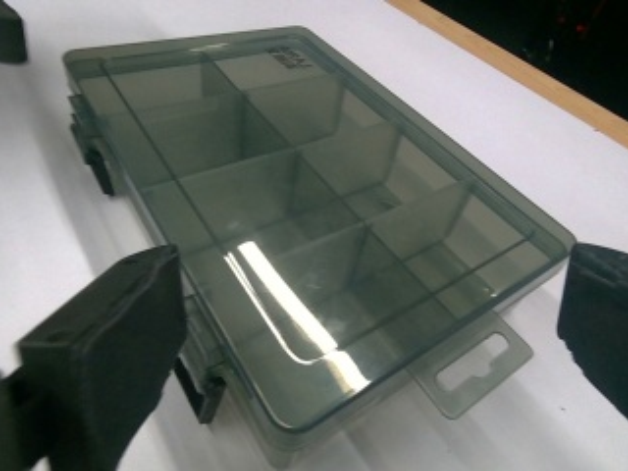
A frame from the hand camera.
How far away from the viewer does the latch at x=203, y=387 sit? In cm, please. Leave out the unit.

12.4

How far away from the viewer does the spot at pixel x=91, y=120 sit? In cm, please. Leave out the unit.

18.0

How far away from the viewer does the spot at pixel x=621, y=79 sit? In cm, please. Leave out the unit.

143.3

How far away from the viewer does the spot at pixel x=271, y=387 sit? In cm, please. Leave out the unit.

10.6

